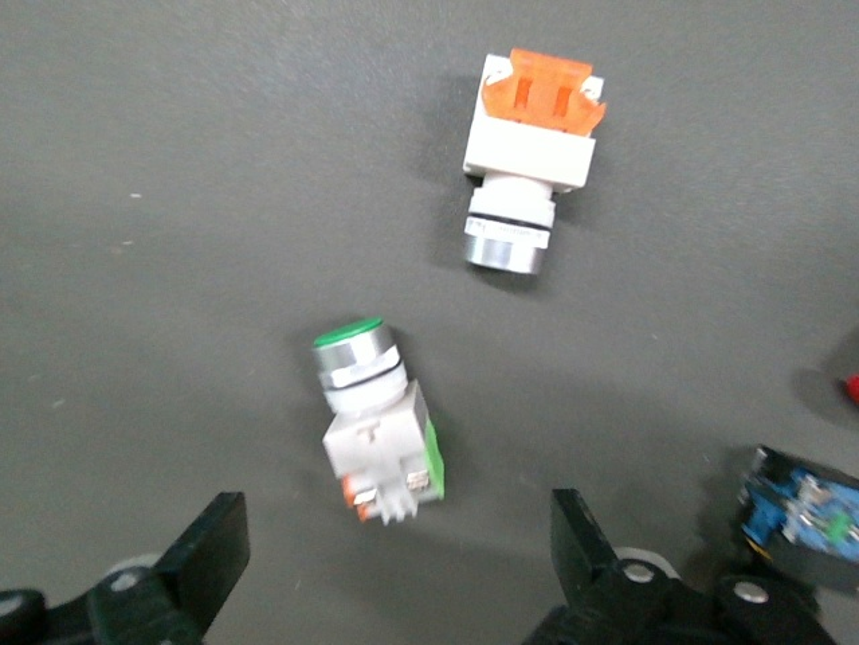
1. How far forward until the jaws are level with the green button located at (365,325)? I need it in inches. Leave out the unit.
0.4
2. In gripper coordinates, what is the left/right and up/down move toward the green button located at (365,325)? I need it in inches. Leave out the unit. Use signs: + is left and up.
(0.5, 2.5)
